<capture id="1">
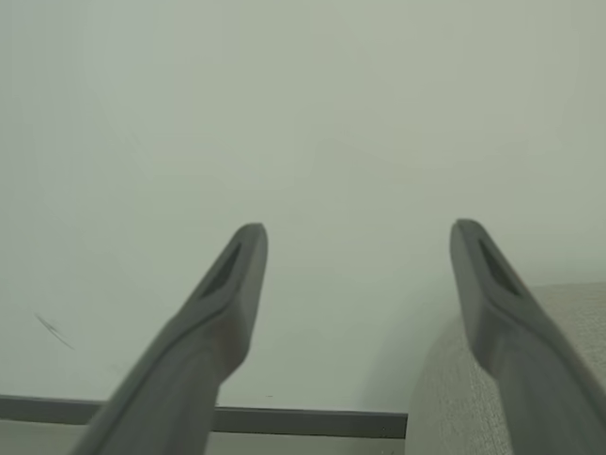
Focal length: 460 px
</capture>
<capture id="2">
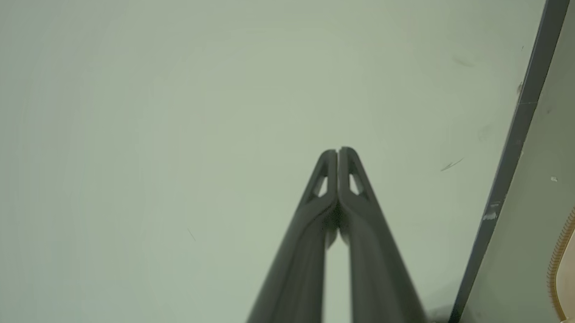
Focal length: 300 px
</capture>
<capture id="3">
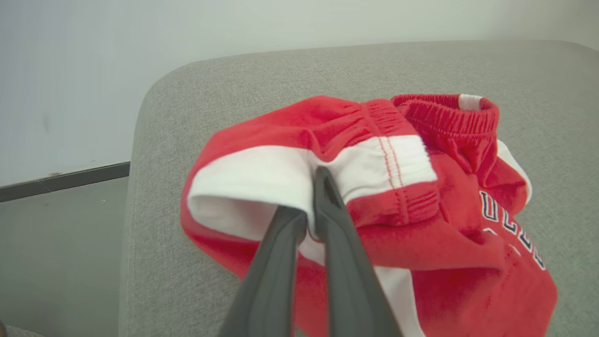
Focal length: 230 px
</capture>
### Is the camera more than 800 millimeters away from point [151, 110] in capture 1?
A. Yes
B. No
B. No

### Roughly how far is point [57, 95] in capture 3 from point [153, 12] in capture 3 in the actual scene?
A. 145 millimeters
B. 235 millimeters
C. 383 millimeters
B. 235 millimeters

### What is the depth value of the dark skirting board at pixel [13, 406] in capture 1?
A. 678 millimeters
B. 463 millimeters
A. 678 millimeters

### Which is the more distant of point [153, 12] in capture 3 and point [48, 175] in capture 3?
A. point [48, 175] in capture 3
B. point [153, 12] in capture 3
A. point [48, 175] in capture 3

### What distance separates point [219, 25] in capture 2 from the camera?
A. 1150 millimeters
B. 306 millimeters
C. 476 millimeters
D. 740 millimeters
C. 476 millimeters

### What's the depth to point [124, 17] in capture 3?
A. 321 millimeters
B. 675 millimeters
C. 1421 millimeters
A. 321 millimeters

